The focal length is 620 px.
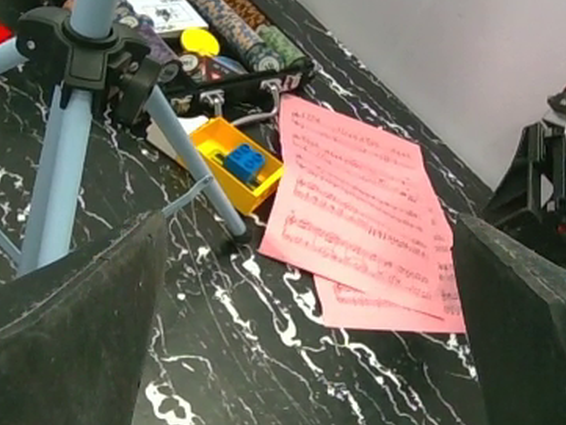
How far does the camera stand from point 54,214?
0.982 ft

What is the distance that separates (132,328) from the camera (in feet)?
0.414

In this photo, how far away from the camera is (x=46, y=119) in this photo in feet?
2.010

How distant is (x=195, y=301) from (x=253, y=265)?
75mm

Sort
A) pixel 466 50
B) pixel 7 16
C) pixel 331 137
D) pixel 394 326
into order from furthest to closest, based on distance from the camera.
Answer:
pixel 466 50 → pixel 331 137 → pixel 7 16 → pixel 394 326

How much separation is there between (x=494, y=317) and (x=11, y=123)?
0.573 meters

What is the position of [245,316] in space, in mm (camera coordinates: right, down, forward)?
(-32, 90, 555)

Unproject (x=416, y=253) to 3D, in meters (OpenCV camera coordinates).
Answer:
(0.152, 0.046, 0.699)

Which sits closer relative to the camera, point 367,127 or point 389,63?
point 367,127

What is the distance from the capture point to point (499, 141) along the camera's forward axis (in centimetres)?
86.0

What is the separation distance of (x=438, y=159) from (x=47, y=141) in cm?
64.3

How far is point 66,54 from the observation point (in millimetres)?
285

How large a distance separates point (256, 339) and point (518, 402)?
0.452m

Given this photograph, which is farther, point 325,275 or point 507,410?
point 325,275

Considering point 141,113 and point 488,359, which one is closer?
point 488,359

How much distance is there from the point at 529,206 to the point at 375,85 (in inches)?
17.23

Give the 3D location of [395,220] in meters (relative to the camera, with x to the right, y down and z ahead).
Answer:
(0.134, 0.009, 0.724)

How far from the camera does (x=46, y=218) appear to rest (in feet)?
0.987

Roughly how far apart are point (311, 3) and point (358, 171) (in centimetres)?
42.6

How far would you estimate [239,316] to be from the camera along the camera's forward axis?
55.3 cm

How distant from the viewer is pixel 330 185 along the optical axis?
28.22 inches

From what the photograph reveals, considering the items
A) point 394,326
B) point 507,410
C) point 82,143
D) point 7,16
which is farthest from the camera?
point 7,16

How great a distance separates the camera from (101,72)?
28.5 cm
